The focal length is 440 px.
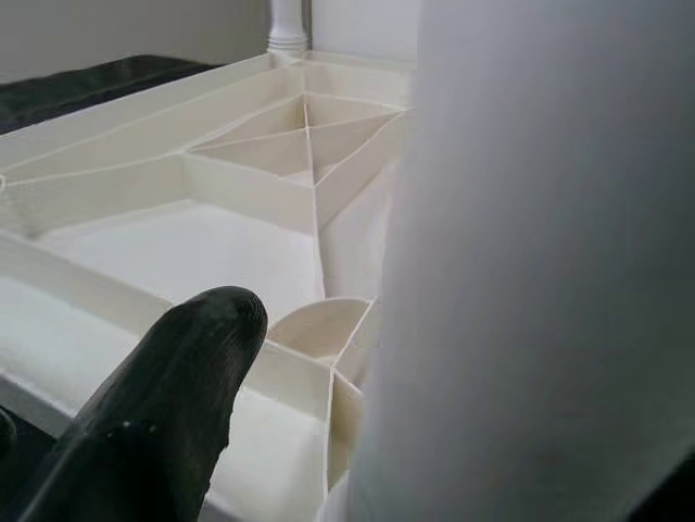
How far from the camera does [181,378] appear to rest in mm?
64

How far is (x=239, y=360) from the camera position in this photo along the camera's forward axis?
0.081 metres

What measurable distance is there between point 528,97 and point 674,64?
0.020 meters

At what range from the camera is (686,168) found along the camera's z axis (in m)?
0.040

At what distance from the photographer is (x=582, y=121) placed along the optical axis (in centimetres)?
4.0

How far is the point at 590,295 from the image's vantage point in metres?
0.047

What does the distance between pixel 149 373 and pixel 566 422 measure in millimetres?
56

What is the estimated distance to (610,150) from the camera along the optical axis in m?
0.041

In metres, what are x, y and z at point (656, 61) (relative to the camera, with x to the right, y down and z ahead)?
(0.032, -0.020, 0.045)

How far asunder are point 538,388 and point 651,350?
0.042 feet

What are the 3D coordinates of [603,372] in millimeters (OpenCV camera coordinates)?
(29, 13, 49)

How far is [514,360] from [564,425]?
12 mm

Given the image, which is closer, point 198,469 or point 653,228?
point 653,228

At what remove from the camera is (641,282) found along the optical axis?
0.044 metres

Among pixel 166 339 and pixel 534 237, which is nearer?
pixel 534 237

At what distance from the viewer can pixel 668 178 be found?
0.134 ft

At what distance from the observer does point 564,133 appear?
4.1 centimetres

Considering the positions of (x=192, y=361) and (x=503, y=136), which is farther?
(x=192, y=361)

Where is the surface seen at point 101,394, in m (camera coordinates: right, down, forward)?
(-0.035, 0.020, 0.063)
